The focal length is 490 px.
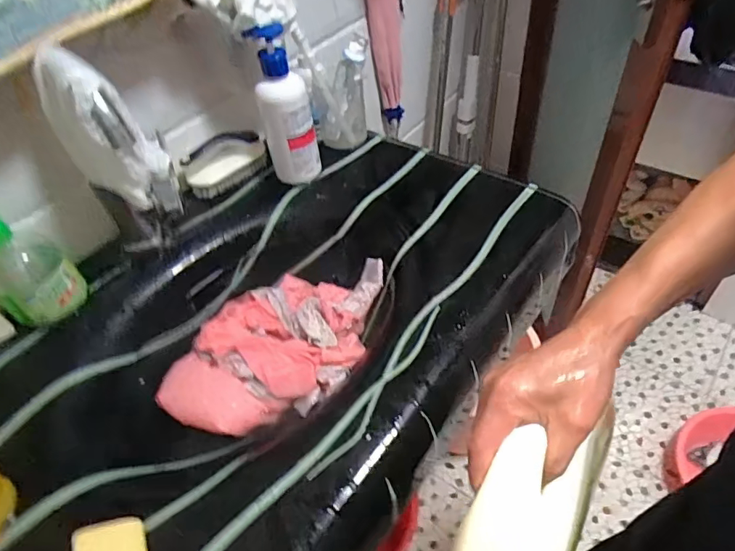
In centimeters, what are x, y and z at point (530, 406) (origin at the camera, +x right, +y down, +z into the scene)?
(11.0, 8.9, 32.1)

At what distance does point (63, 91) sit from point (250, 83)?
0.894 feet

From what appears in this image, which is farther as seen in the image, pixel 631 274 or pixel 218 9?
pixel 218 9

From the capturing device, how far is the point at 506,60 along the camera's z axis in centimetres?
142.7

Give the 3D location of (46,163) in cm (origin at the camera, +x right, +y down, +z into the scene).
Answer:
(-38.2, -13.2, 61.6)

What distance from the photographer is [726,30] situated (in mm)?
660

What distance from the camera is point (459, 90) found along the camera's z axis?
4.451 ft

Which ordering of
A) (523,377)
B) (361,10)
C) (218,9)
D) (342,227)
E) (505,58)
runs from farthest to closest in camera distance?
(505,58)
(361,10)
(342,227)
(218,9)
(523,377)

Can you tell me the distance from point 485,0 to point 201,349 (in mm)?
1141

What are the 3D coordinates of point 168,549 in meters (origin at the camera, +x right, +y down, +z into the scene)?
(-0.177, 0.246, 0.430)

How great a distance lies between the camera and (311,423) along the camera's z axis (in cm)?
52.7

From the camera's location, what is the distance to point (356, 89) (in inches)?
31.10

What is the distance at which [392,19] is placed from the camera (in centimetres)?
109.3

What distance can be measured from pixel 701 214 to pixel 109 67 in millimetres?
686

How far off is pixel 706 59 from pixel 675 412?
945 millimetres

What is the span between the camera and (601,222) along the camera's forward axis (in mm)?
921

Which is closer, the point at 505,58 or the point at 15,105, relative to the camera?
the point at 15,105

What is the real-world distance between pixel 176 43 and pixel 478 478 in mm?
611

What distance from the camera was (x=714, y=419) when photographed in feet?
3.809

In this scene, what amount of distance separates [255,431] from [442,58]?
3.501 feet

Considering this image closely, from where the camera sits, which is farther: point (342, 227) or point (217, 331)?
point (342, 227)

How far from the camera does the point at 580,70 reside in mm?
1366

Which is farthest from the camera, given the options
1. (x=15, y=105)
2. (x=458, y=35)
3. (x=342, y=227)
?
(x=458, y=35)
